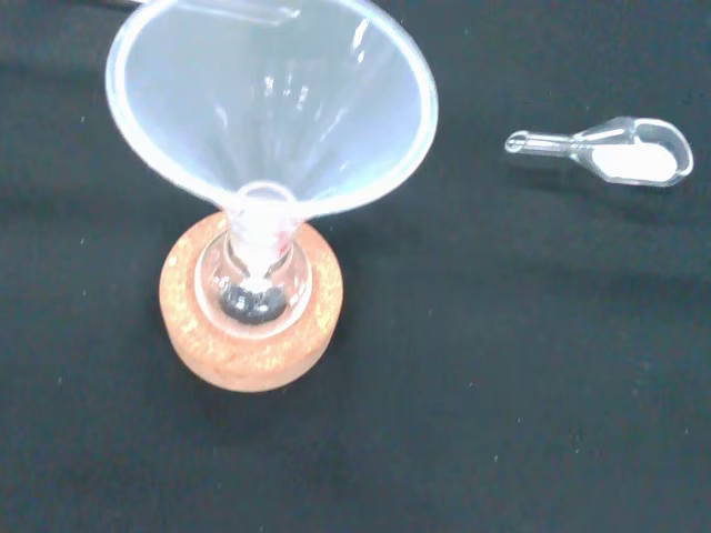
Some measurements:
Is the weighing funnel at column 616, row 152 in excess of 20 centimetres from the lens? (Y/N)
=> Y
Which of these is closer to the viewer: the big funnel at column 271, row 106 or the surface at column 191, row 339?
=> The big funnel at column 271, row 106
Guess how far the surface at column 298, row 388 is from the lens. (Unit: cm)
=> Approx. 30.7 centimetres
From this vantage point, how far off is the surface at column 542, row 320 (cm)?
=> Approx. 34.2 centimetres
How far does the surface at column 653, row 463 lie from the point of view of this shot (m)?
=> Approx. 0.319 metres
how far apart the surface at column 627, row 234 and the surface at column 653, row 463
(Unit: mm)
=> Approx. 122 millimetres
